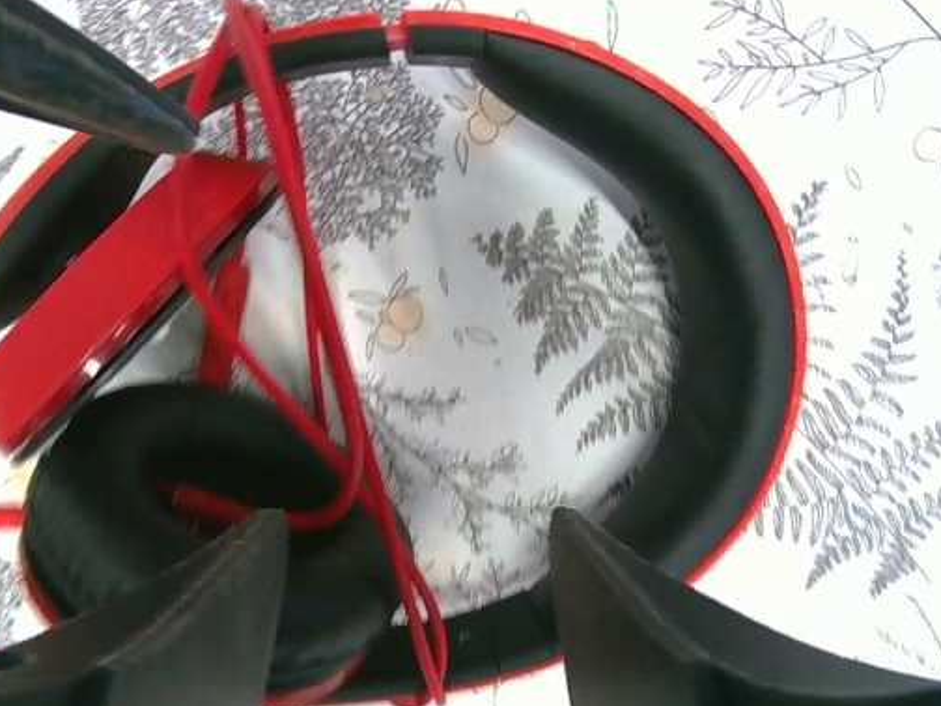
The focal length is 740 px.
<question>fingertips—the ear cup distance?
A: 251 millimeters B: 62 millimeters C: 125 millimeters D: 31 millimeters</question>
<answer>B</answer>
